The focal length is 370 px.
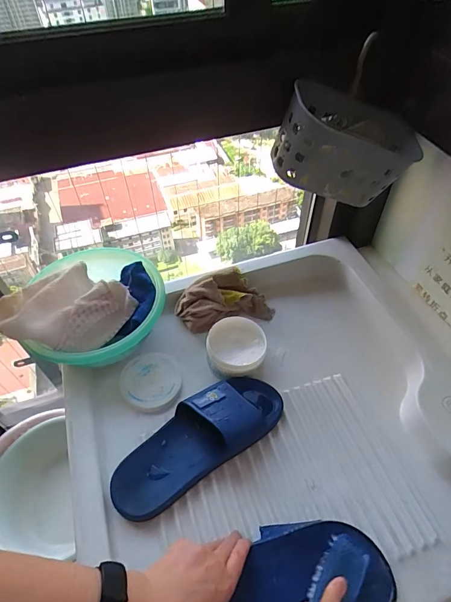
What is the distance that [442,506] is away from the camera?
1.636 feet

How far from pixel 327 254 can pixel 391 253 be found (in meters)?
0.124

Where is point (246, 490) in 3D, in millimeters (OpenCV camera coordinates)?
(28, 253, 501)

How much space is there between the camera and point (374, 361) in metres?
0.619

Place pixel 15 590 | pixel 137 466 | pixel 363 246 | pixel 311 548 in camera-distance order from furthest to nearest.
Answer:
1. pixel 363 246
2. pixel 137 466
3. pixel 311 548
4. pixel 15 590

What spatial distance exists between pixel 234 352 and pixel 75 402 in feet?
1.951

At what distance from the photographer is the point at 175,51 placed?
0.448 m

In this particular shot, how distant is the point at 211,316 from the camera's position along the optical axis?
0.661 meters

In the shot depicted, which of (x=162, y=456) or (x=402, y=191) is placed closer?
(x=162, y=456)

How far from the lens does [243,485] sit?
1.661 ft

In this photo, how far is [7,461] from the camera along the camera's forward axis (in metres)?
0.921

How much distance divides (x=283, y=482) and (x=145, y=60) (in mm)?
554

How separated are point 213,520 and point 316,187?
0.477 m

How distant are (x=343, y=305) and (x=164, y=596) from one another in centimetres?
51.2

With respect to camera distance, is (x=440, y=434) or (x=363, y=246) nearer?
(x=440, y=434)

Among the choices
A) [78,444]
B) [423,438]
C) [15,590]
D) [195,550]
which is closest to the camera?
[15,590]

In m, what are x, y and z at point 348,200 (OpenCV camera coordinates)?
(0.188, -0.154, 0.576)

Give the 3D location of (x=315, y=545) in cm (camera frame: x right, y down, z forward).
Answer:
(10.5, 28.6, 43.8)

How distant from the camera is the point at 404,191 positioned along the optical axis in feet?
2.224

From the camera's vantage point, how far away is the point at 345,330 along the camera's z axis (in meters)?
0.661

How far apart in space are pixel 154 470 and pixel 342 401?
309 mm

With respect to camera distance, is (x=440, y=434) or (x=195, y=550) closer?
(x=195, y=550)

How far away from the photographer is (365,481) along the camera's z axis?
522mm
